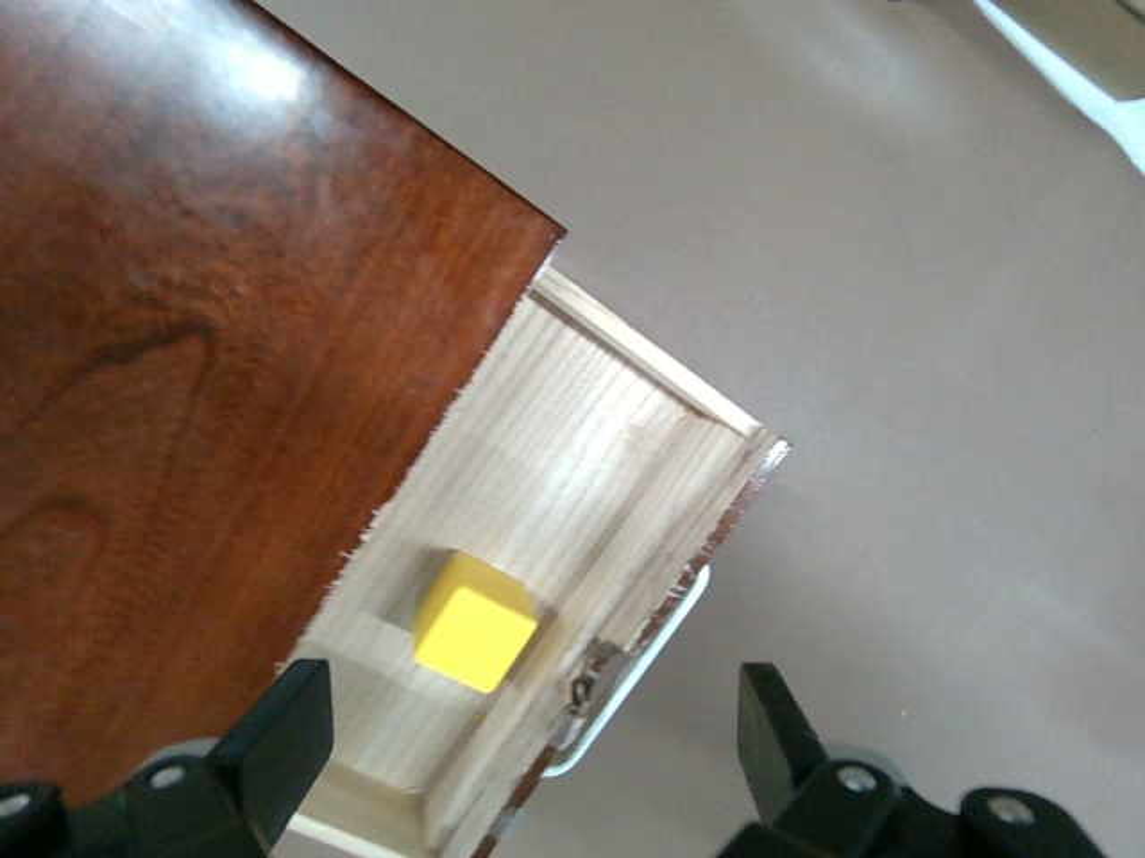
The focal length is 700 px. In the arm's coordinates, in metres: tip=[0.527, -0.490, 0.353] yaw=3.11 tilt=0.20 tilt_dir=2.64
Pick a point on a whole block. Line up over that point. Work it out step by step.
Whole block: at (478, 622)
Where the gripper would land: (483, 471)
Gap right in the picture ≈ -0.008 m
Gap up in the picture ≈ -0.070 m
Picture right, in the arm's axes = (cos(yaw), sin(yaw)) = (cos(3.11), sin(3.11)) = (-1.000, 0.032)
Picture up, in the arm's axes = (-sin(yaw), cos(yaw)) = (-0.032, -1.000)
Move = gap right × picture right + gap up × picture up = -0.008 × (-1.000, 0.032) + (-0.070) × (-0.032, -1.000) = (0.010, 0.070) m
New position = tip + move = (0.527, -0.490) + (0.010, 0.070) = (0.537, -0.420) m
Distance to move = √(0.010² + 0.070²) = 0.071 m
Lined up to begin with (within 0.02 m)? 0.071 ≥ 0.02, so no
